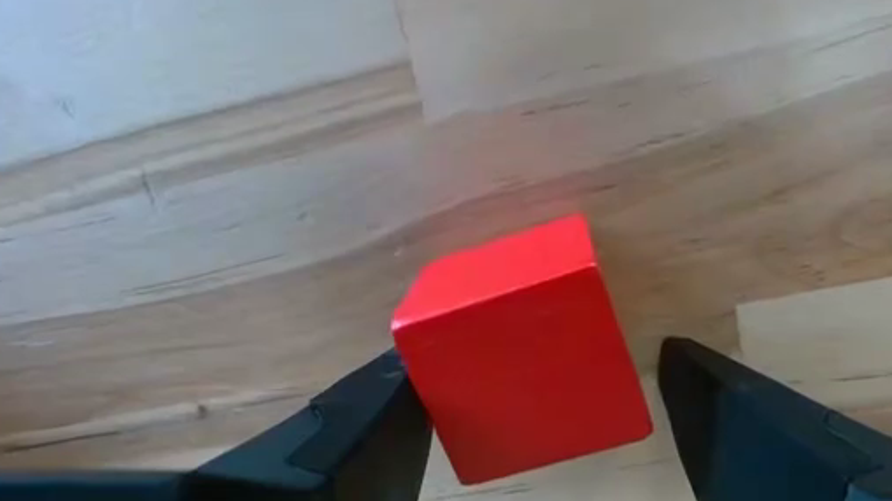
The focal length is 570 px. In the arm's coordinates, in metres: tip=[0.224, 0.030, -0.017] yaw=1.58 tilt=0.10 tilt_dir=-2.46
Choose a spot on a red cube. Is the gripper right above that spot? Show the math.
Red cube: at (523, 347)
Spot straight below the gripper: (562, 363)
Gap right in the image ≈ -0.007 m
Gap up in the image ≈ 0.014 m
Image right, in the arm's axes = (cos(yaw), sin(yaw)) = (cos(1.58), sin(1.58)) = (-0.009, 1.000)
Image up, in the arm's axes = (-sin(yaw), cos(yaw)) = (-1.000, -0.009)
Move = gap right × image right + gap up × image up = -0.007 × (-0.009, 1.000) + 0.014 × (-1.000, -0.009) = (-0.014, -0.007) m
New position = tip + move = (0.224, 0.030) + (-0.014, -0.007) = (0.210, 0.023) m
Distance to move = √((-0.014)² + (-0.007)²) = 0.016 m
Lined up (within 0.02 m)? 0.016 < 0.02, so yes
